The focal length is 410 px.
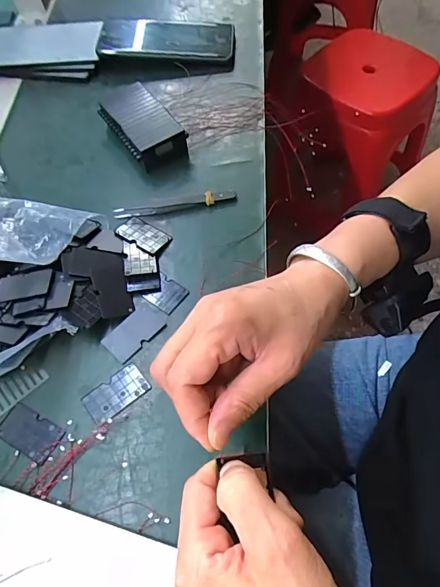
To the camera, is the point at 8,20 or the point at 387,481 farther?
the point at 8,20

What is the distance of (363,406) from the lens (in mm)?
450

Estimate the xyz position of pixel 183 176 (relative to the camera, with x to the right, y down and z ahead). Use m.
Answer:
(-0.036, -0.119, 0.429)

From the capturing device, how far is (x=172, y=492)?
283 millimetres

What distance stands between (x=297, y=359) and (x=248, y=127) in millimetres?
312

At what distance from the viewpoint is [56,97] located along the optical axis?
51.1cm

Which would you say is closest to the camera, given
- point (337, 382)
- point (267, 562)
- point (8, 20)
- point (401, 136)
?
point (267, 562)

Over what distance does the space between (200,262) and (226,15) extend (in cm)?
38.9

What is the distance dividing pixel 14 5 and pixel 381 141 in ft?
2.483

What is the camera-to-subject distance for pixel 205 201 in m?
0.404

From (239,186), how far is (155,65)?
0.709 feet

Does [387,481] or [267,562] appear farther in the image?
[387,481]

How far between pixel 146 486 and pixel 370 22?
5.974 ft

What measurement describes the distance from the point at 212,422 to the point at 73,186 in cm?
32.0

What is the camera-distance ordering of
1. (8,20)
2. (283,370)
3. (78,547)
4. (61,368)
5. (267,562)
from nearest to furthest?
(267,562) → (283,370) → (78,547) → (61,368) → (8,20)

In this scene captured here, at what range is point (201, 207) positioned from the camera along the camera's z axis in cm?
40.2

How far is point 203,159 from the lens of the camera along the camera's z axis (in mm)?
439

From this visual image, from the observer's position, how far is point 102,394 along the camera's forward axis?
0.322m

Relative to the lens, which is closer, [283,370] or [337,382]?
[283,370]

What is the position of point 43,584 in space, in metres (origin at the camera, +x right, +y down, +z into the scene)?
(-0.112, 0.185, 0.256)

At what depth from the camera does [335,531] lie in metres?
0.414

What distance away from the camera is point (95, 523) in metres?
0.271

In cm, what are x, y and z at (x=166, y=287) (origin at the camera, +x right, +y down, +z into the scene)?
(-4.7, -0.5, 36.6)
